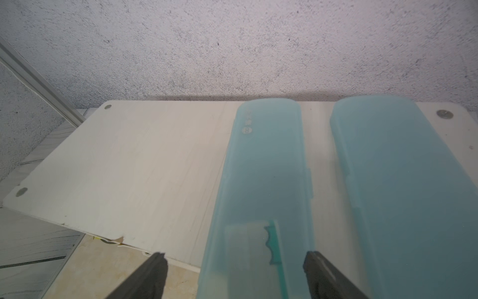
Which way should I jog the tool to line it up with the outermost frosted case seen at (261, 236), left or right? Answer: Should be right.
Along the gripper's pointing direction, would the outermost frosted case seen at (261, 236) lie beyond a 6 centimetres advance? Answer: no
